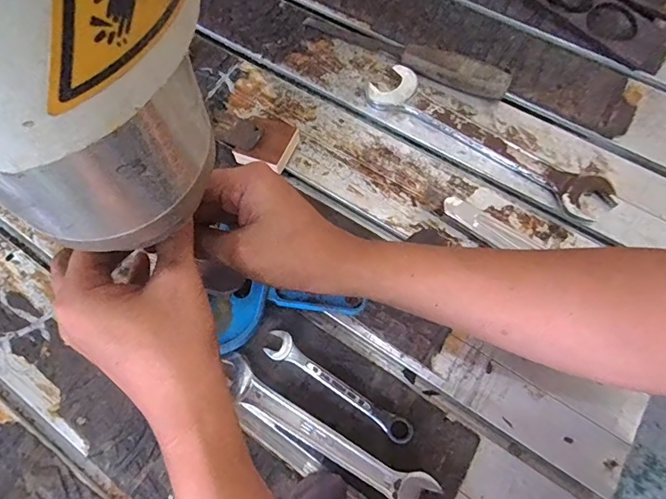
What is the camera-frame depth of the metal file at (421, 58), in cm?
47.4
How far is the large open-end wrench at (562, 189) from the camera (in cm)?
43.8
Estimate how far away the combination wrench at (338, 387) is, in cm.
35.4
